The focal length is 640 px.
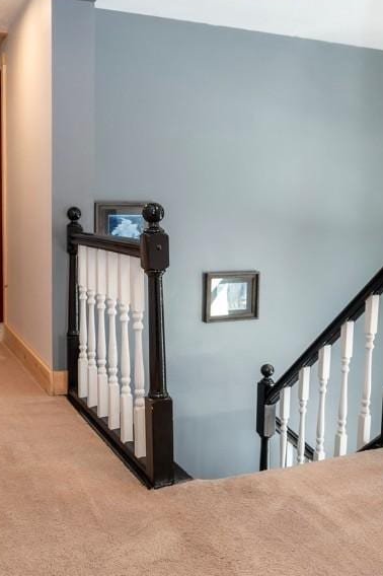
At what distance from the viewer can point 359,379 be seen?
5043 millimetres

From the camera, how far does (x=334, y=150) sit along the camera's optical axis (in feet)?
16.0

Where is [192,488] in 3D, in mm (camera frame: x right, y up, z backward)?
(1, -670, -2158)

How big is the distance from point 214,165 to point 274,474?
2625mm

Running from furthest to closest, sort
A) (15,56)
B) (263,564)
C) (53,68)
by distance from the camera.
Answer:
(15,56) → (53,68) → (263,564)

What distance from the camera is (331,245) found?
4.93m

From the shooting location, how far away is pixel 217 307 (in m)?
4.45

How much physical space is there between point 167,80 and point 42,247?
150cm

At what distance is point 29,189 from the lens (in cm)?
384

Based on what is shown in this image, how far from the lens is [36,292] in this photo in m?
3.73

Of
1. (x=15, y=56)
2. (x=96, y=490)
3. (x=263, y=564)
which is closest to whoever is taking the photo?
(x=263, y=564)

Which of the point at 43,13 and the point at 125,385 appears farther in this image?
the point at 43,13

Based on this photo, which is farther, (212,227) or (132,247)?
(212,227)

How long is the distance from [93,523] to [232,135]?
3.14 meters

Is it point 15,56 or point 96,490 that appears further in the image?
point 15,56

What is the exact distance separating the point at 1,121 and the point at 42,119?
2.20 m

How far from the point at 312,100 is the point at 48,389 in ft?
9.43

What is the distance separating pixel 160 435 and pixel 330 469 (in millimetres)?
629

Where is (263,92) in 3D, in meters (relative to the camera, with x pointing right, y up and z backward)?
(0.51, 1.38, -4.56)

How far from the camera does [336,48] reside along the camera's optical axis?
4809 millimetres

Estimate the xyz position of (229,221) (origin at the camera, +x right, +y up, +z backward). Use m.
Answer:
(0.26, 0.46, -4.48)

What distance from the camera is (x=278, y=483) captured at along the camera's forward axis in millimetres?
2189

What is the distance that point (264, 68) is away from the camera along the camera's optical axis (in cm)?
455
